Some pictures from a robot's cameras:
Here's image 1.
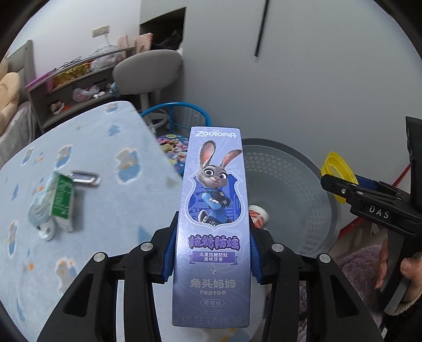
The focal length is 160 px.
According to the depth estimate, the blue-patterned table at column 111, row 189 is twenty-three centimetres from the camera.
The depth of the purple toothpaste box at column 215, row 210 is ten centimetres.
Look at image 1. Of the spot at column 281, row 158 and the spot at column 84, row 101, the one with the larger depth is the spot at column 84, row 101.
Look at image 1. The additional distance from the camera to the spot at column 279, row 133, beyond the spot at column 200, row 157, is thirty-four centimetres.
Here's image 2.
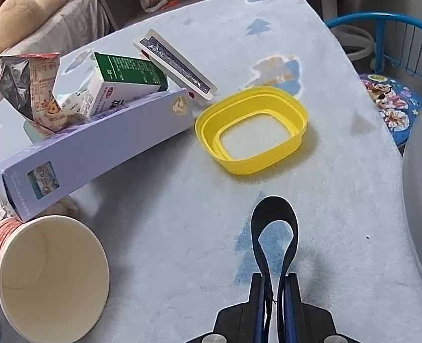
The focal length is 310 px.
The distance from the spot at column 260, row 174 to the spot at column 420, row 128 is ten centimetres.
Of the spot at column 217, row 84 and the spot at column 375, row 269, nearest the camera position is the spot at column 375, row 269.
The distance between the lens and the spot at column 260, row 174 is nineteen centimetres.
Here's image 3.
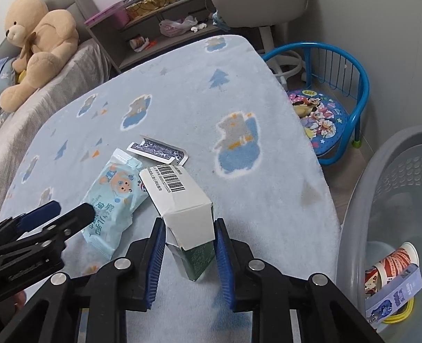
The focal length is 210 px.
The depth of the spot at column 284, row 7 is fifty-three centimetres.
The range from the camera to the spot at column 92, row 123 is thirty-eight centimetres.
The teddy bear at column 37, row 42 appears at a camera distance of eighty-six centimetres.
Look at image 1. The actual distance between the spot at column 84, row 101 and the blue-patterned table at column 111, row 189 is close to one hundred seven centimetres.
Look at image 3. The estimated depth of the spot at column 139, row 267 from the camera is eight centimetres.
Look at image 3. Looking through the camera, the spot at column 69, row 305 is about five centimetres away.
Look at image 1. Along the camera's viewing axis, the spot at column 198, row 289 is seven centimetres out.
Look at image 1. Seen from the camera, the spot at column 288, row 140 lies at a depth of forty-five centimetres.
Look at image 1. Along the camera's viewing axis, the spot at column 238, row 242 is nine centimetres out.
